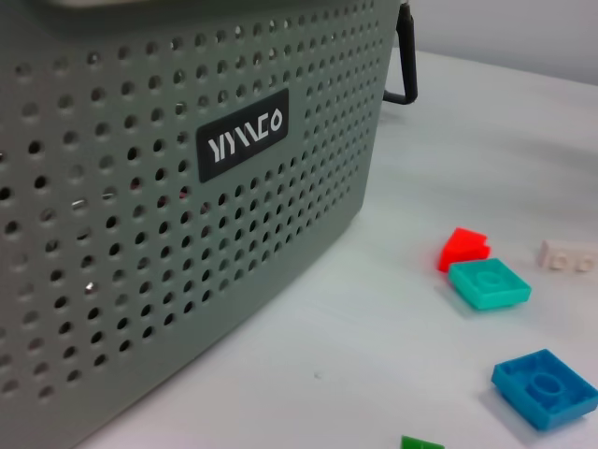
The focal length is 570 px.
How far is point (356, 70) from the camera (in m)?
0.297
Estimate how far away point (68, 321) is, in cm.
18.1
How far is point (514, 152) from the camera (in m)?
0.529
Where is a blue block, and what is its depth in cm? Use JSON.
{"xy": [545, 390], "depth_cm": 24.9}
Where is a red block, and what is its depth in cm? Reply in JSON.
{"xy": [465, 245], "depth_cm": 34.1}
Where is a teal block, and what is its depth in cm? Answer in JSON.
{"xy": [487, 284], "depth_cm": 31.1}
